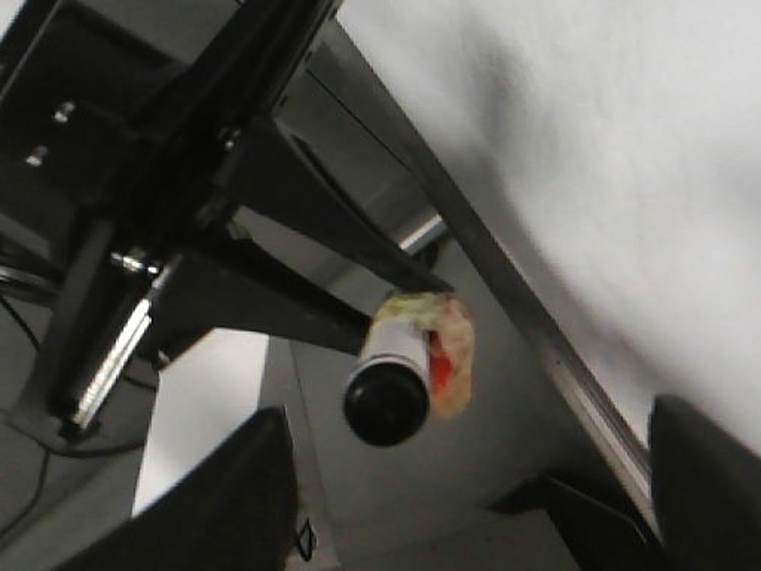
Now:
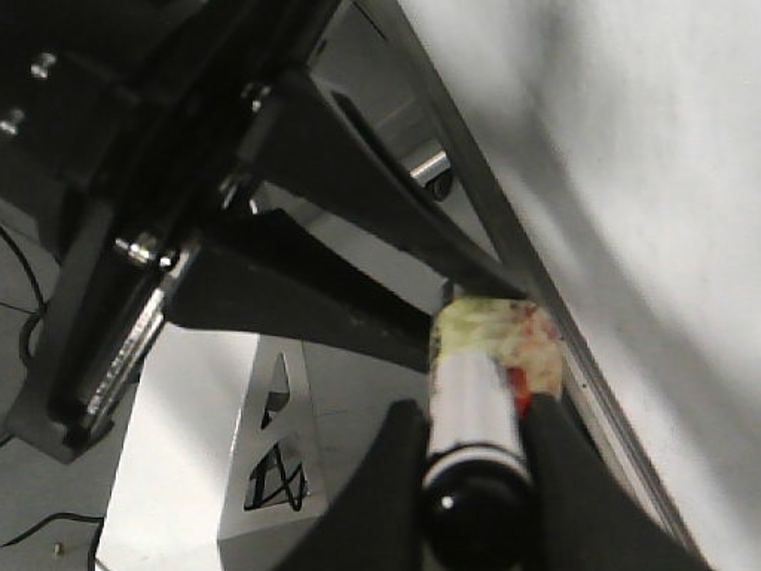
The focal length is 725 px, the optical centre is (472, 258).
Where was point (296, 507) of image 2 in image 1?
[307, 558]
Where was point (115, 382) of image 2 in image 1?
moved
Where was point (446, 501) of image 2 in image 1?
moved
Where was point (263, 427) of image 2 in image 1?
hidden
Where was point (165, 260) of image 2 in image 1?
moved
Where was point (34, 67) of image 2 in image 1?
moved
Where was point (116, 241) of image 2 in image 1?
moved
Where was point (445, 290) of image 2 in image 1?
moved
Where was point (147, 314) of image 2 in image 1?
moved
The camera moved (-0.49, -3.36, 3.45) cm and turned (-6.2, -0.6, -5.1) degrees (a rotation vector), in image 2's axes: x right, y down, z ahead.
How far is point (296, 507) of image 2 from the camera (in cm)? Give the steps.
In image 1: (307, 558)
Lens distortion: small
Without the rotation = (307, 558) rotated by (6.2, 0.6, 5.1) degrees = (299, 455)
Disparity in y = 455 − 507 = -52 px
Pixels from centre = 455 − 258 = 197 px
Depth = (focal length × move down − pixels from centre × move ahead) ÷ disparity = (725 × (-3.36) − 197 × 3.45) ÷ (-52) = (-2436 − 679.65) ÷ (-52) = -3115.65 ÷ (-52) = 59.9 cm
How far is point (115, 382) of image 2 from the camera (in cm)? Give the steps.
In image 1: it moved, so can't triangulate
Depth by eye ≈ 20.1 cm
